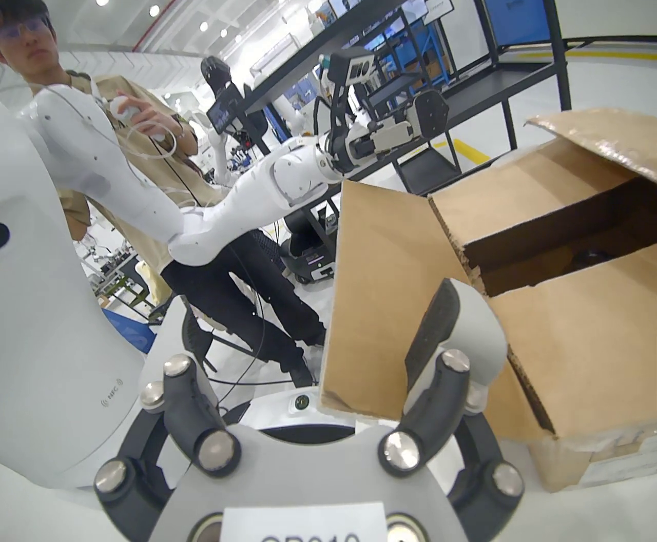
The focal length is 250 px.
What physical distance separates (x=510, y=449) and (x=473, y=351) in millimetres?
274

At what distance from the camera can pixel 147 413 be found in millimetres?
75

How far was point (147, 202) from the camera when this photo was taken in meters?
0.482

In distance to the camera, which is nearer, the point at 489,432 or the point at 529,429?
the point at 489,432

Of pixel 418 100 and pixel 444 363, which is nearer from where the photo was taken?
pixel 444 363

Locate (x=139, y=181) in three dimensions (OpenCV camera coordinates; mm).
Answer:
(-342, -171, 463)

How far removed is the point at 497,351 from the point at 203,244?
58.2cm

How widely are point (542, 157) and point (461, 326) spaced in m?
0.321

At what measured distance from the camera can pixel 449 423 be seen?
63 millimetres

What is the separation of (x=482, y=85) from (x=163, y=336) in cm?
103.8

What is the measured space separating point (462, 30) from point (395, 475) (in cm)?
446.9

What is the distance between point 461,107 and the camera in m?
0.670

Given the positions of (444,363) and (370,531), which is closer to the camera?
(370,531)

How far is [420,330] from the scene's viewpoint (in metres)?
0.096

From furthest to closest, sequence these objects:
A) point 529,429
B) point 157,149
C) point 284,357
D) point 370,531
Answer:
point 284,357 > point 157,149 > point 529,429 > point 370,531

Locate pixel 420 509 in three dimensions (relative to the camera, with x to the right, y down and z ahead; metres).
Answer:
(0.021, 0.048, 0.048)

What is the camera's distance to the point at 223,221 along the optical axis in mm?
532

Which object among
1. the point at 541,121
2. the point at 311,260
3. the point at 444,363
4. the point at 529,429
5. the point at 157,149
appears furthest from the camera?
the point at 311,260

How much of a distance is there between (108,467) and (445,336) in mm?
101

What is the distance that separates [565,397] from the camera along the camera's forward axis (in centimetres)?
12.9

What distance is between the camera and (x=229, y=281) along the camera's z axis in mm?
894

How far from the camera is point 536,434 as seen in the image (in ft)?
0.412

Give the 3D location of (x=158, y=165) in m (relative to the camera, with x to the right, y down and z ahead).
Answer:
(-0.482, -0.319, 0.727)
